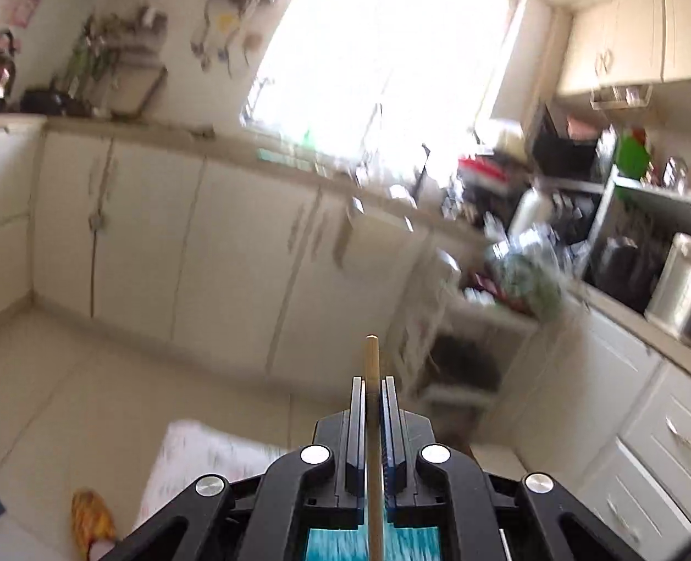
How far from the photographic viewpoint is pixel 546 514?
0.047 meters

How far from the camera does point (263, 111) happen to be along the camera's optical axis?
56.29 inches

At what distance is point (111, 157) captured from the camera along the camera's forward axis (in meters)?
0.871

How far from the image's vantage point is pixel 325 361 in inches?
46.27

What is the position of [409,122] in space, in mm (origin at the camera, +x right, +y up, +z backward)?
(304, 782, -1523)

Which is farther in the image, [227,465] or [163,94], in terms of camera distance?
[163,94]

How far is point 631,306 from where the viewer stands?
0.799 m

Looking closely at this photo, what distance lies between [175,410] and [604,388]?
1.235 meters

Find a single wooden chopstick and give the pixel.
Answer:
(374, 495)

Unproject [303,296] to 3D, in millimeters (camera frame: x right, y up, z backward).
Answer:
(-135, -52, -1089)

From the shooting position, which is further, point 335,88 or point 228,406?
point 335,88

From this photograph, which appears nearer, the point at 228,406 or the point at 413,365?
the point at 413,365

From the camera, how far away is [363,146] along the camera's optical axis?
1.510 m

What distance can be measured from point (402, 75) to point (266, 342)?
138.3 centimetres

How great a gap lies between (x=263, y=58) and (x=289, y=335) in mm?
1254

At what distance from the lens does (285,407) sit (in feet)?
3.762

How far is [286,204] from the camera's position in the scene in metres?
0.991

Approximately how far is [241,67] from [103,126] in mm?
731

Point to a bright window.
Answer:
(386, 55)
